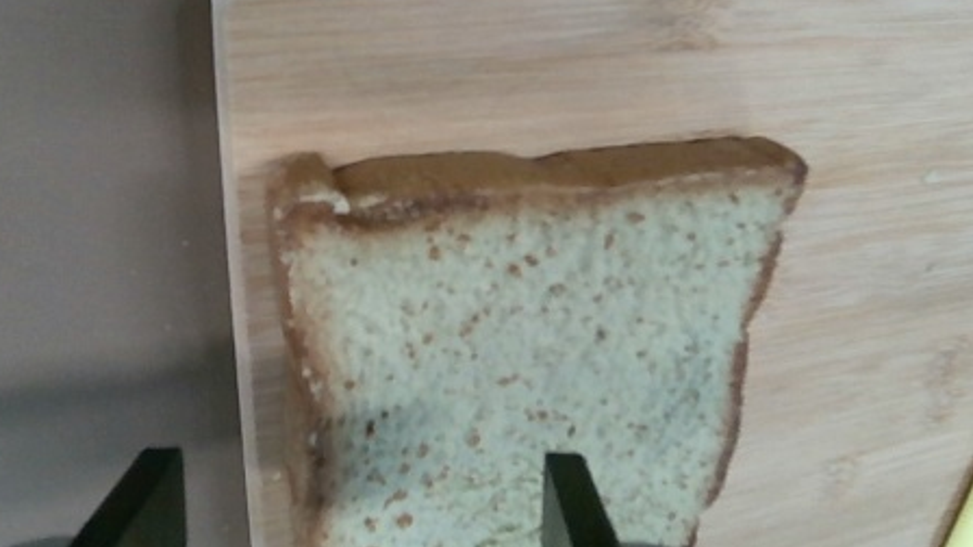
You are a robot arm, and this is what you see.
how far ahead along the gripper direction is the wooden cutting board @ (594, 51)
About 2.2 cm.

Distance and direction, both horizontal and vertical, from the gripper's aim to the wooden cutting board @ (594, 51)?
Right by 4.6 cm; up by 8.6 cm.

